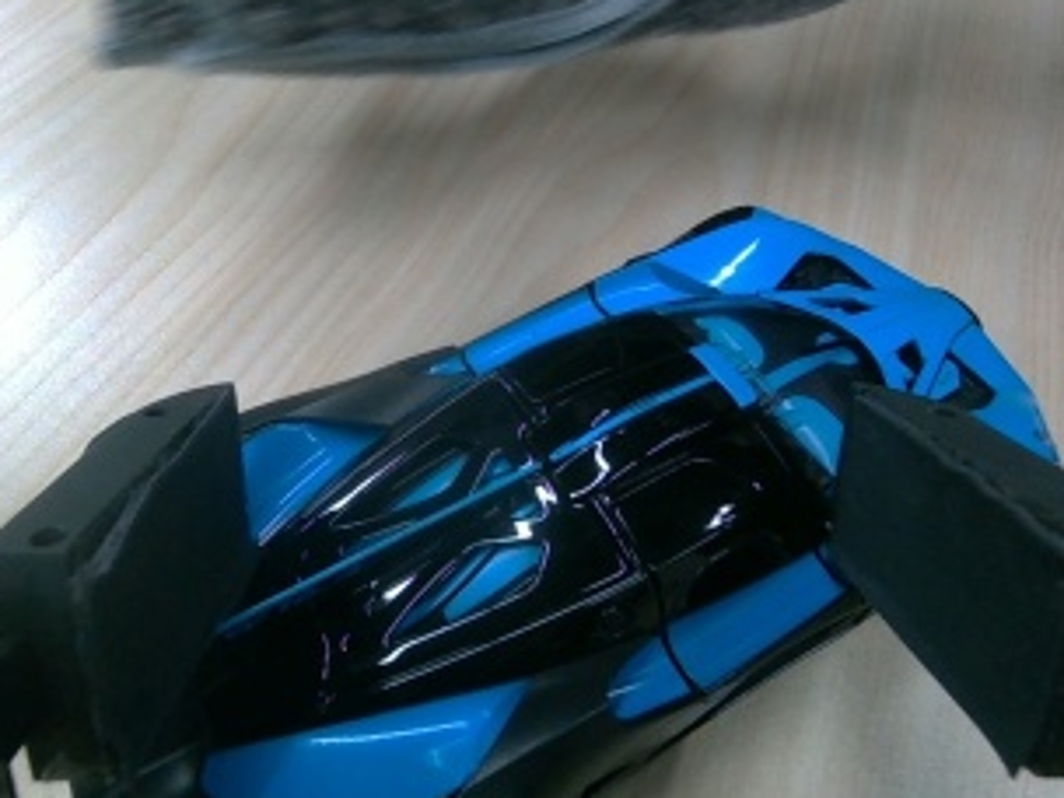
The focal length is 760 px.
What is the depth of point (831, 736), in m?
0.11
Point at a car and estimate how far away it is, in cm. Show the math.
Position in the image: (540, 502)
Edges: (507, 326), (679, 736)
Apparent size = √((679 − 507)² + (736 − 326)²) = 445 px
True size ≈ 6.2 cm
Distance from the camera = focal length × true size / apparent size = 760 × 6.2 / 445 = 10.6 cm
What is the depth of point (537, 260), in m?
0.17
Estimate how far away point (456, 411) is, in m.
0.11
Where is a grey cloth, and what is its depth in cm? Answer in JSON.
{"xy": [519, 29], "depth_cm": 14.1}
